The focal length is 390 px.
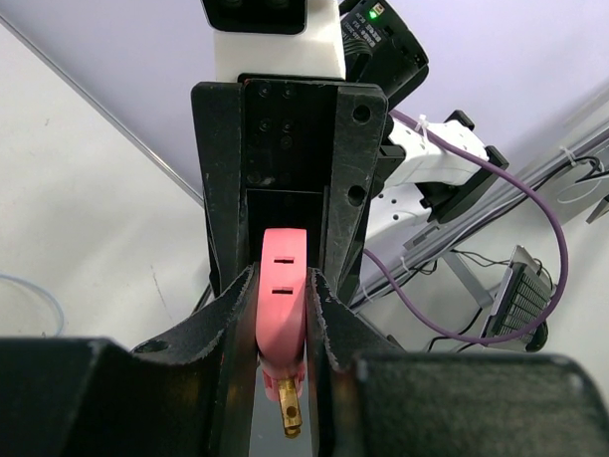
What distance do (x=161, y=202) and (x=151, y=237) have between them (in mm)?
90

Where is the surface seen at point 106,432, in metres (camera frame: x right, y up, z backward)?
(-0.016, -0.016, -0.031)

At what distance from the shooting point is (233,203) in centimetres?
16.3

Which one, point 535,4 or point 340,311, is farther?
point 535,4

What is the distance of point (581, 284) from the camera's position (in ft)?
2.92

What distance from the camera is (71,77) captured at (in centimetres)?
72.8

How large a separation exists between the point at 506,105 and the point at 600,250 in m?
0.43

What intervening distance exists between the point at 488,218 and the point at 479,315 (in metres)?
0.36

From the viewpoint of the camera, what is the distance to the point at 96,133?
62.9 cm

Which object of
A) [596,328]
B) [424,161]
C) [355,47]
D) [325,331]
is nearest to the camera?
[325,331]

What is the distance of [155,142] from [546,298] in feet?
2.64

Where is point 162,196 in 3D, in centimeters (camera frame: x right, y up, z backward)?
(-24.2, 5.4, -66.0)

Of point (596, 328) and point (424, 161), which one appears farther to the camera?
point (596, 328)

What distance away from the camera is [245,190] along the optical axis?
0.17m

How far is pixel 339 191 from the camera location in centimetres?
16.4

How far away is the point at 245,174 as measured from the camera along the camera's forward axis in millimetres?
175

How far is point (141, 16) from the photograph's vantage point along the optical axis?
0.67 meters

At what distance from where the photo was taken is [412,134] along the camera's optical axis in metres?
0.38

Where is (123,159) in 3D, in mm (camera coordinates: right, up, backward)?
(-301, 114, -642)

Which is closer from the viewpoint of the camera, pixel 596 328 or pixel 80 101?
pixel 80 101

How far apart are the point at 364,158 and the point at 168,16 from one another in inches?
26.04

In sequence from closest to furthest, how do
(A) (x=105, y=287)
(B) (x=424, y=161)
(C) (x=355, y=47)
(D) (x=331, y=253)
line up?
(D) (x=331, y=253) < (C) (x=355, y=47) < (B) (x=424, y=161) < (A) (x=105, y=287)

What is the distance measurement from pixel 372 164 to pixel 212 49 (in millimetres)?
628
